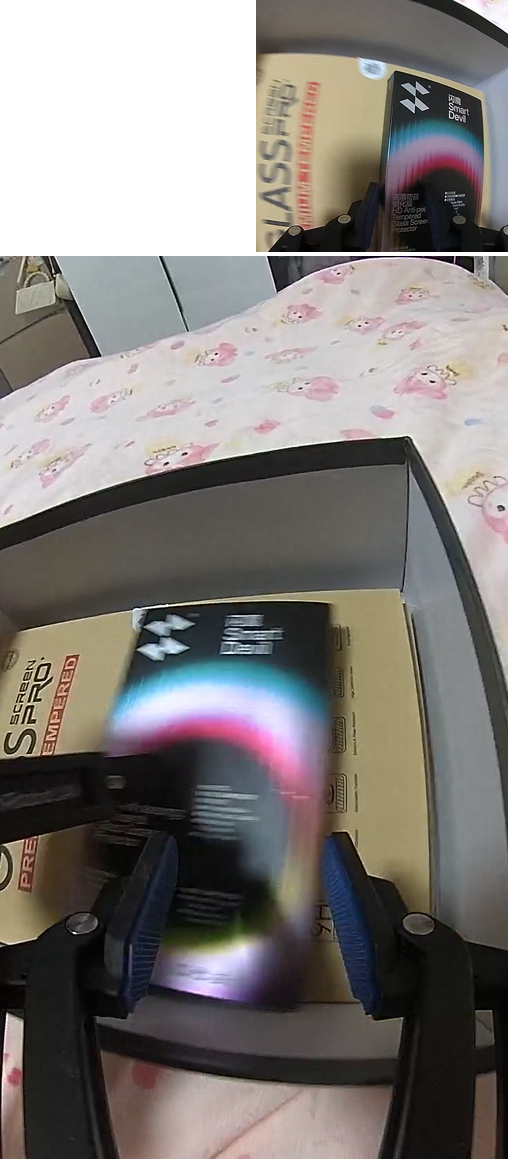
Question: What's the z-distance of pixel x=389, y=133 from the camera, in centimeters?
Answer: 12.2 cm

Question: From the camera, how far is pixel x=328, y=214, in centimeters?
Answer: 11.3 cm

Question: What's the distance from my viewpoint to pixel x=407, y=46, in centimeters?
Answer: 16.7 cm

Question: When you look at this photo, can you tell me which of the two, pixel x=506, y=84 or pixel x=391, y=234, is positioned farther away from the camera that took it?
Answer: Pixel x=506, y=84

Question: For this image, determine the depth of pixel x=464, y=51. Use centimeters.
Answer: 16.3 cm

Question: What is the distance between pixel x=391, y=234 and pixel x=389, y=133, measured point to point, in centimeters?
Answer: 7.3 cm

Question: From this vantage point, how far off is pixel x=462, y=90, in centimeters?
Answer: 17.3 cm

